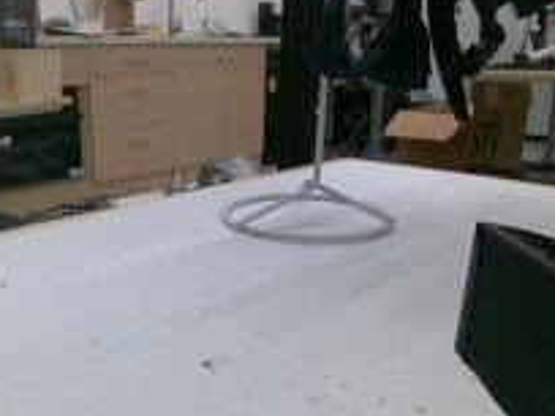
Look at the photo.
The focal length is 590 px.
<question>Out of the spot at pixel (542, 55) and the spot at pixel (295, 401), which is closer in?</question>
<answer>spot at pixel (295, 401)</answer>
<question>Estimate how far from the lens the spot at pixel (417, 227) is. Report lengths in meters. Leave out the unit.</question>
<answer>0.49</answer>
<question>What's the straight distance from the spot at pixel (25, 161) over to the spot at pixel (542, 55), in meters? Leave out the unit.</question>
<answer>2.18</answer>
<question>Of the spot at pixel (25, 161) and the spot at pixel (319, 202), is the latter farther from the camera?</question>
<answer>no</answer>
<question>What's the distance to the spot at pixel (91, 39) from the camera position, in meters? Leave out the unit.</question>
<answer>2.78</answer>
